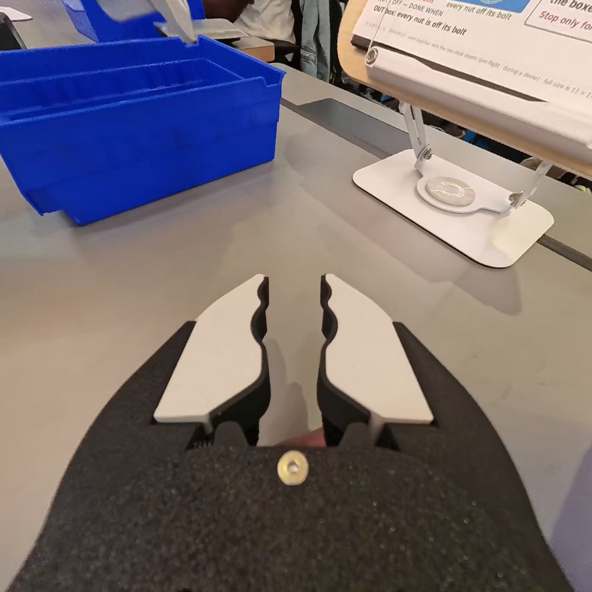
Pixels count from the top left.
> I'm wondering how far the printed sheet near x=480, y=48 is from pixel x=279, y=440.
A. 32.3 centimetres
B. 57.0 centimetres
A
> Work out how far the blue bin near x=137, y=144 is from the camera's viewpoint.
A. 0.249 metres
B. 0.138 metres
A
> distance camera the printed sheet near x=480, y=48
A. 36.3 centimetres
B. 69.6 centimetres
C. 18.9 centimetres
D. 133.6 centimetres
C
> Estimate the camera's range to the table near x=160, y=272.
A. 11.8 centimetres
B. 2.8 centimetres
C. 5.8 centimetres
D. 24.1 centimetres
D
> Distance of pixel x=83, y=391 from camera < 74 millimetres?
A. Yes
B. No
B
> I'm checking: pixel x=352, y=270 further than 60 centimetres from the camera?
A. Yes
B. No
B
